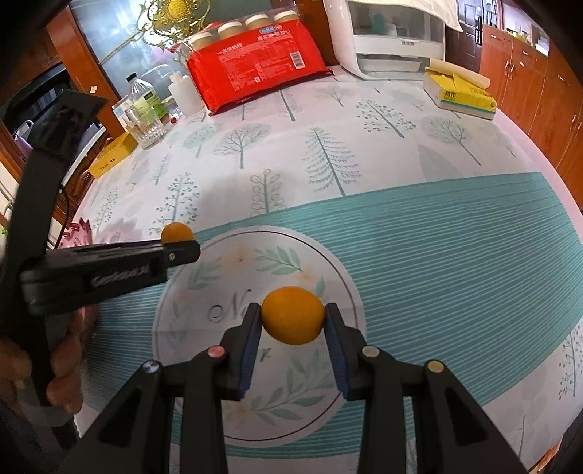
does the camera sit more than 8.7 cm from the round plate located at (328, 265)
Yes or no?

Yes.

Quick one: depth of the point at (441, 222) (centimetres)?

18.1 cm.

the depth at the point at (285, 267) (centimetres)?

19.5 cm.

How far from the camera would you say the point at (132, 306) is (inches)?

8.3 in.

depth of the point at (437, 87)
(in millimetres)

256 mm.

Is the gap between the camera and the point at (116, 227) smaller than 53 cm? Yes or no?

Yes.

